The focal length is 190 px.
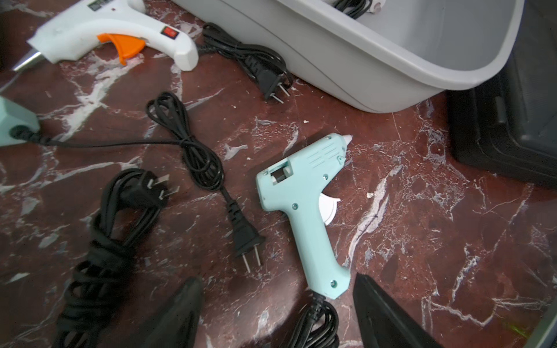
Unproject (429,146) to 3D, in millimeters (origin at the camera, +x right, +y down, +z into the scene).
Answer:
(183, -31, 237)

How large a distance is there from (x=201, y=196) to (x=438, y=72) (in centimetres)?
20.7

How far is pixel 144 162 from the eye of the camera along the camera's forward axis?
0.582 feet

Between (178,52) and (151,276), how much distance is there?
0.189 m

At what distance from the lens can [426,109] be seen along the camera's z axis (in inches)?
9.86

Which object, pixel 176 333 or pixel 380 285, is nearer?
pixel 176 333

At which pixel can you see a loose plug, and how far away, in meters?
(245, 240), 0.158 meters

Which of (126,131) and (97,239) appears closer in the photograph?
(97,239)

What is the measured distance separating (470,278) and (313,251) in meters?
0.184

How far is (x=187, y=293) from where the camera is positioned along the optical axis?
8.0 centimetres

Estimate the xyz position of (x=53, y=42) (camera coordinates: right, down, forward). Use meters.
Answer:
(-0.196, -0.108, 0.169)

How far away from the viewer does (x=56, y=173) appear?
0.163 m

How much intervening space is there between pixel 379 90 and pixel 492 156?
0.480 ft

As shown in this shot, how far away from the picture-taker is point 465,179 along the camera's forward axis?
23.4 centimetres

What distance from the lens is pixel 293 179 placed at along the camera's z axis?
17.2cm

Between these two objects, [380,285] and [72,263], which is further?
[380,285]

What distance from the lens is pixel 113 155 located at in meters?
0.174

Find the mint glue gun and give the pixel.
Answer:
(301, 192)

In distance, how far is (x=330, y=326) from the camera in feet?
0.499
